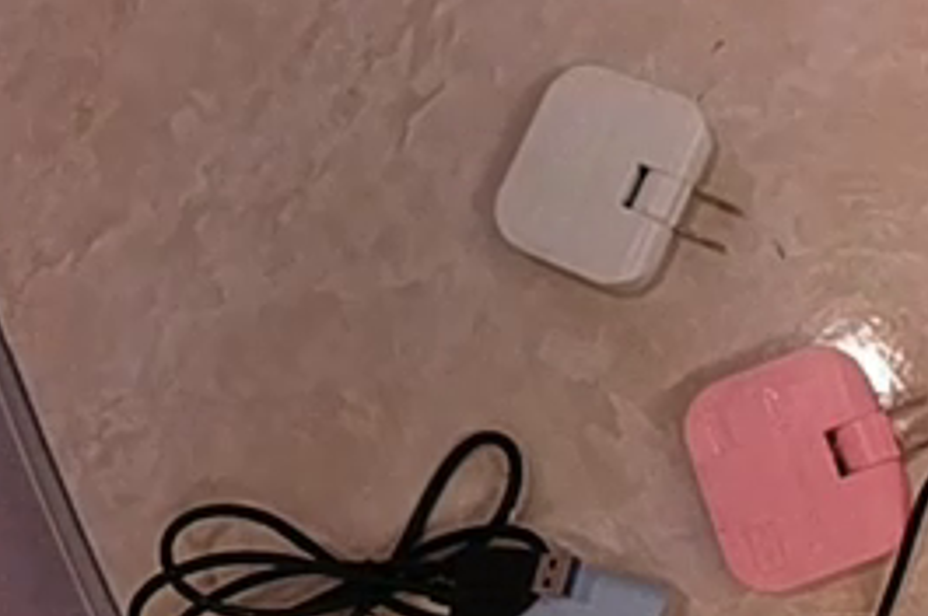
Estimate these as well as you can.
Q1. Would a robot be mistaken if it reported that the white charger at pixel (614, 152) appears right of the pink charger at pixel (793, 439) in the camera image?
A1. yes

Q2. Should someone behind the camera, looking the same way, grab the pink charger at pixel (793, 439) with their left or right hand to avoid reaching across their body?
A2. right

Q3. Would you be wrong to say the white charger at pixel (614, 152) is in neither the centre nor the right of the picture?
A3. yes

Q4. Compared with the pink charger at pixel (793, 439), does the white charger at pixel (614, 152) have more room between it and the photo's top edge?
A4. no

